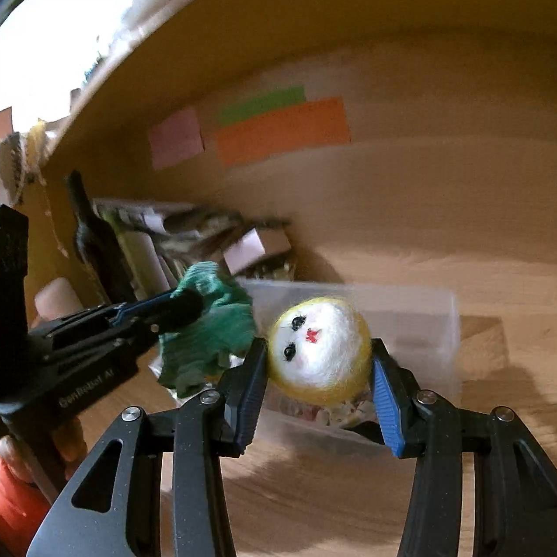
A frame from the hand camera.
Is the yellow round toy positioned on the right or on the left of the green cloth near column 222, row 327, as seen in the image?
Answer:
right
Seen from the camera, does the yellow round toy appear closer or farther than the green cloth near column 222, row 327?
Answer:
closer
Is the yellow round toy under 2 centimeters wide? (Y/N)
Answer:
N.
